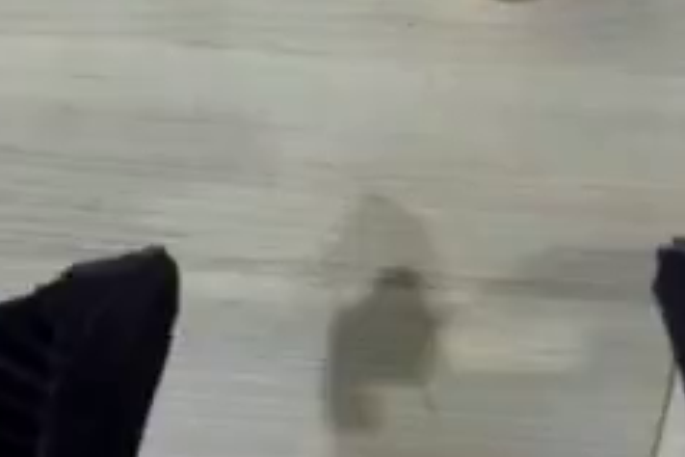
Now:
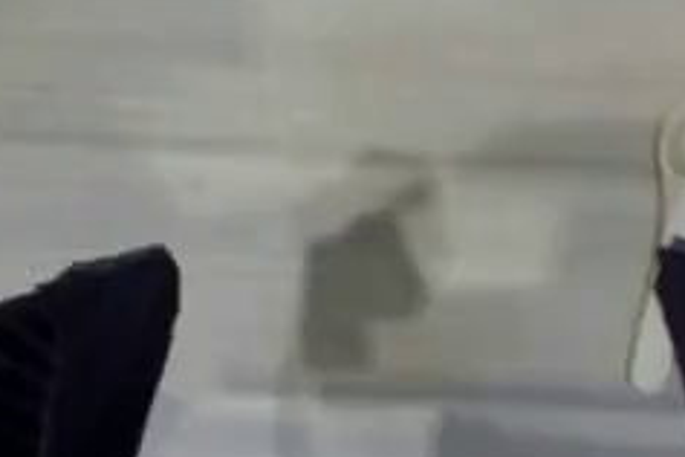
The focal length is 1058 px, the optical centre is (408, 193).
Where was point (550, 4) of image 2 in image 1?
[568, 136]
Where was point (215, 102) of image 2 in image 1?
[248, 224]
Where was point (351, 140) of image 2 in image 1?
[377, 262]
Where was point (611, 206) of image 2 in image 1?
[628, 334]
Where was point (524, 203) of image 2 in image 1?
[543, 326]
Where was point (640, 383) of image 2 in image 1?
out of view
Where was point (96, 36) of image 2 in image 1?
[139, 159]
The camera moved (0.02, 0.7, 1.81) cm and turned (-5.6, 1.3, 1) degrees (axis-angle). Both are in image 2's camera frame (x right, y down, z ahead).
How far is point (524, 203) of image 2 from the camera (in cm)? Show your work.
In image 1: (543, 326)
Lens distortion: small
Corrected for the turn = (543, 326) rotated by (5.6, -1.3, -1) degrees = (519, 220)
Parallax in y = 220 - 203 = 17 px
Pixels from centre = 220 - 193 = 27 px
Depth = (focal length × move down - pixels from centre × move ahead) / parallax = (1058 × 0.7 - 27 × 1.81) / 17 = (740.6 - 48.87) / 17 = 691.73 / 17 = 40.7 cm
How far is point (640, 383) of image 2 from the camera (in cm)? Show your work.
In image 1: out of view, so can't triangulate
Estimated depth ≈ 39.4 cm
